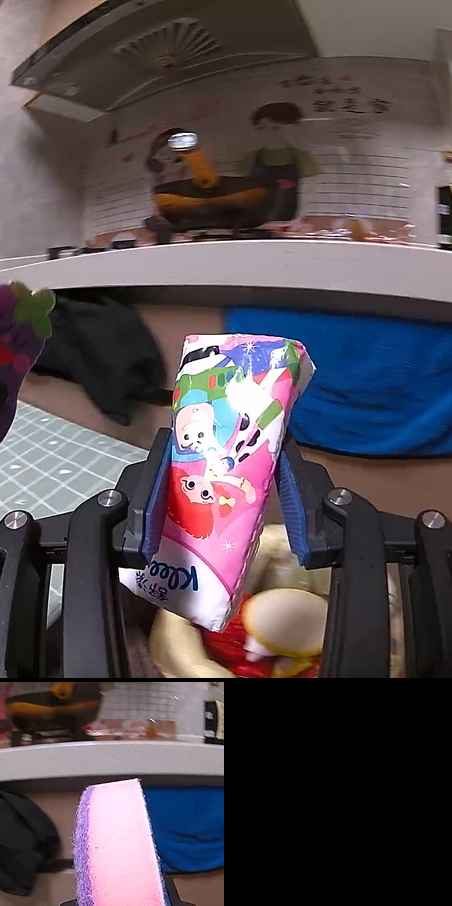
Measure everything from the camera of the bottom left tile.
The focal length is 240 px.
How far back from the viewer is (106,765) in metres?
0.376

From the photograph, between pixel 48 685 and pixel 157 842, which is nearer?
pixel 157 842

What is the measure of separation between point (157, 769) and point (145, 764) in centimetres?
2.2

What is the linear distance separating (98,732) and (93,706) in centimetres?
31.8

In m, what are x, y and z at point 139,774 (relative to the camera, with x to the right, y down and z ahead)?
(0.046, -0.033, 0.393)

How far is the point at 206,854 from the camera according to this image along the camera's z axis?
0.428m

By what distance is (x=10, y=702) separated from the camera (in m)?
0.555

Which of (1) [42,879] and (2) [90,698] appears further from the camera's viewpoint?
(2) [90,698]

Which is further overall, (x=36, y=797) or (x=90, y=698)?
(x=90, y=698)

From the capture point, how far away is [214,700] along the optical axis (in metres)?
0.700

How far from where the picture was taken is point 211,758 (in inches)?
14.96

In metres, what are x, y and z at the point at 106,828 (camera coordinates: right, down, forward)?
(-0.002, 0.013, 0.085)

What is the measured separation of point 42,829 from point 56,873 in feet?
0.345

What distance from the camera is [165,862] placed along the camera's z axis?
42.4cm

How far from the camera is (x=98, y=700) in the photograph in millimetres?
627

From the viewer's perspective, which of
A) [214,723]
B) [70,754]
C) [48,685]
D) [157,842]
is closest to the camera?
[70,754]

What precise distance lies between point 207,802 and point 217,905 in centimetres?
26.1

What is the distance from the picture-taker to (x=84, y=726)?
669 mm

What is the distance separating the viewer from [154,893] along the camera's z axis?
0.221 feet

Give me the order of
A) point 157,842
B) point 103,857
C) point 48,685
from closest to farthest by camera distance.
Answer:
1. point 103,857
2. point 157,842
3. point 48,685

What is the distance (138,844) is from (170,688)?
38.86 inches

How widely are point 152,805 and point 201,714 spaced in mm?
724

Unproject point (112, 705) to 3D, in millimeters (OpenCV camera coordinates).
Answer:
(-2, -367, 922)
